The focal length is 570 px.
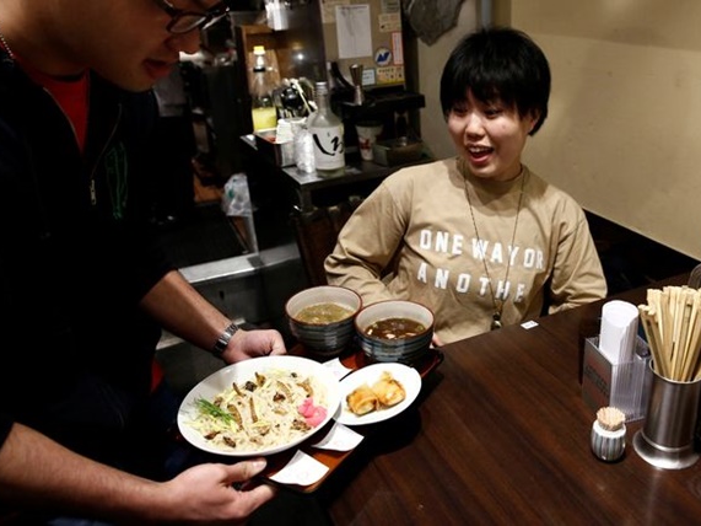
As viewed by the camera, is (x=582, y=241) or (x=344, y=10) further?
(x=344, y=10)

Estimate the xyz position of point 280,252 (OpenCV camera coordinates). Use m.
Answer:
(-0.40, -0.06, 3.28)

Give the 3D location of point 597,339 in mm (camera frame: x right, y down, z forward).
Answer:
(510, 159, 1179)

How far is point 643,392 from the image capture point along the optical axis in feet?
3.69

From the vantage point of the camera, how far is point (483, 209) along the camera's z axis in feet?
5.87

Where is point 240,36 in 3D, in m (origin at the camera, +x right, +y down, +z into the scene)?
(-0.62, -1.28, 3.23)

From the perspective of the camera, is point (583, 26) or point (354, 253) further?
point (583, 26)

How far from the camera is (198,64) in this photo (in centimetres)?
597

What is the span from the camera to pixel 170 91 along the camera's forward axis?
488 cm

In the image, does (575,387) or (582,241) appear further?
(582,241)

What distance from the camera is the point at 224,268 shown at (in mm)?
3719

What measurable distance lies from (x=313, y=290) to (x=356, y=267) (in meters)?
0.39

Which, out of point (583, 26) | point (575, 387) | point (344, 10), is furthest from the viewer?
point (344, 10)

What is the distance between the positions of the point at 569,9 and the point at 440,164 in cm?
98

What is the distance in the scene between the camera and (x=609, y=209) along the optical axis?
2346 mm

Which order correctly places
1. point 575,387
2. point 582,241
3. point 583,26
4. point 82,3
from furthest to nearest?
point 583,26
point 582,241
point 575,387
point 82,3

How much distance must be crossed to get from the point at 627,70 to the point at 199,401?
1889mm

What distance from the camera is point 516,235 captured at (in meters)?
1.76

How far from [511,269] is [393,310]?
54cm

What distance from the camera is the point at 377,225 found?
1854 mm

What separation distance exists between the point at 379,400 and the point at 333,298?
38 centimetres

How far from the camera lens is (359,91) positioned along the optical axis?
106 inches

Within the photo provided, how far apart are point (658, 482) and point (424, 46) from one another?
105 inches
